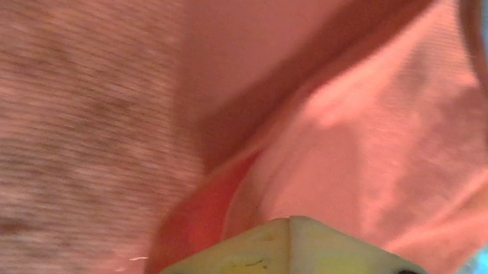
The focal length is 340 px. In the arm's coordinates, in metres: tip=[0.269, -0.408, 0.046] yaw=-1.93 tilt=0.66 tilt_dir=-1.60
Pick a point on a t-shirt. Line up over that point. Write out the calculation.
T-shirt: at (369, 119)
Going straight down, the gripper lands at: (248, 201)
Gap right in the image ~ 0.056 m
Gap up in the image ~ 0.018 m
Image right, in the arm's axes = (cos(yaw), sin(yaw)) = (cos(-1.93), sin(-1.93)) = (-0.352, -0.936)
Image up, in the arm's axes = (-sin(yaw), cos(yaw)) = (0.936, -0.352)
Move = gap right * image right + gap up * image up = 0.056 * (-0.352, -0.936) + 0.018 * (0.936, -0.352) = (-0.003, -0.059) m
New position = tip + move = (0.269, -0.408) + (-0.003, -0.059) = (0.266, -0.467) m
Length of the move = sqrt((-0.003)**2 + (-0.059)**2) = 0.059 m
Already lined up (within 0.02 m)? 0.059 >= 0.02, so no
